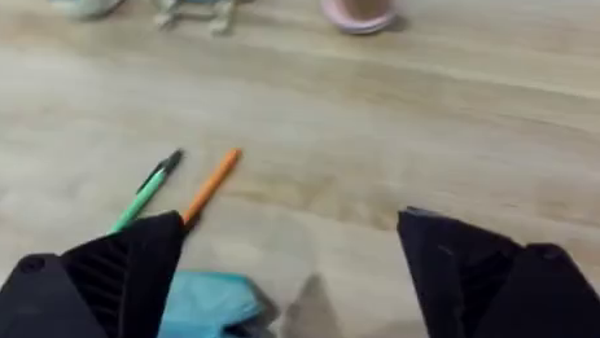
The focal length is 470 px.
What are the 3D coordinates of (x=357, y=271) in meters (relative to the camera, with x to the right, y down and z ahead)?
(0.054, 0.098, 0.450)

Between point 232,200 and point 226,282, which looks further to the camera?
point 232,200

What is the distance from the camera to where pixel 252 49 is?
21.54 inches

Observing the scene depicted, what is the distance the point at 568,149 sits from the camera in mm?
475

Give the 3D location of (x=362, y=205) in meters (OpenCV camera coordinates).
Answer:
(0.062, 0.036, 0.473)

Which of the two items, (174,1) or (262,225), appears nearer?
(262,225)

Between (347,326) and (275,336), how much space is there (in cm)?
6.8

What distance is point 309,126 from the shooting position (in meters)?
0.507

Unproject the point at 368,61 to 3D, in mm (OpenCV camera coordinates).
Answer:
(75, -118, 528)

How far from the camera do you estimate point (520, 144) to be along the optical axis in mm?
481

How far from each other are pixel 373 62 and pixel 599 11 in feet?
0.816

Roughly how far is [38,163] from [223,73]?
0.229 m

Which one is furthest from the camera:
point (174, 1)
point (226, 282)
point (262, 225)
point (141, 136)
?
point (174, 1)

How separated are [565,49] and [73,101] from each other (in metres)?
0.546

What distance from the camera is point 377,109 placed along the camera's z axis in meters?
0.507

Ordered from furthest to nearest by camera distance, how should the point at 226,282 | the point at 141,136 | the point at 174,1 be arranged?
1. the point at 174,1
2. the point at 141,136
3. the point at 226,282

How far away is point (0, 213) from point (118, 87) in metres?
0.187

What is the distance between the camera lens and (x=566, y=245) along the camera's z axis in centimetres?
44.3

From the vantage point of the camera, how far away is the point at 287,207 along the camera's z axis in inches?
18.82

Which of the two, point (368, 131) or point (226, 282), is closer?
point (226, 282)

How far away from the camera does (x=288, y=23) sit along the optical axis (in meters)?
0.556

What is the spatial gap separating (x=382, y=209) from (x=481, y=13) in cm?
25.4

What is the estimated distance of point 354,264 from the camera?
0.453 meters
